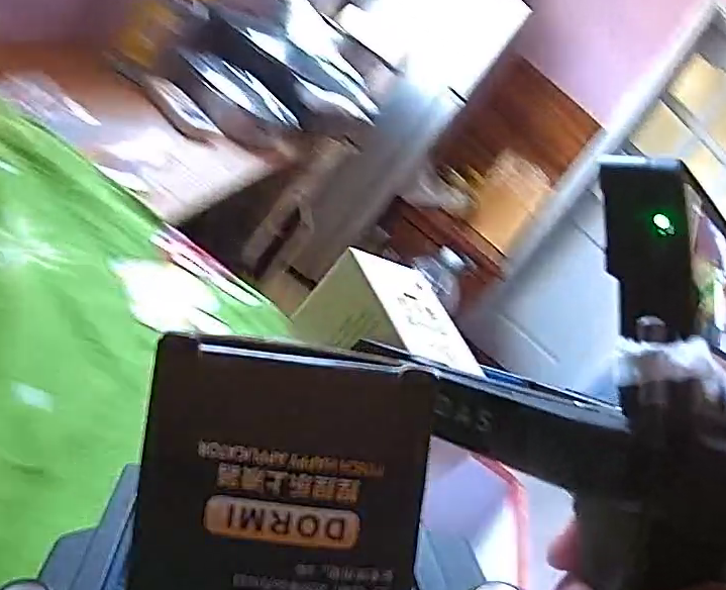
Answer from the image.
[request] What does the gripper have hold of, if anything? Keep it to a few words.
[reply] A black box with orange lettering
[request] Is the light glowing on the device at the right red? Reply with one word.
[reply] No
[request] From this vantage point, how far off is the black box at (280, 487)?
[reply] Roughly 0.082 metres from the viewpoint.
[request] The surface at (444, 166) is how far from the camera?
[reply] Roughly 2.522 metres from the viewpoint.
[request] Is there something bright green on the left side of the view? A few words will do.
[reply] Yes, a bright green surface
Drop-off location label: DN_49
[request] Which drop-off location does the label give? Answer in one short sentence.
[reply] The drop-off location is DN_49.
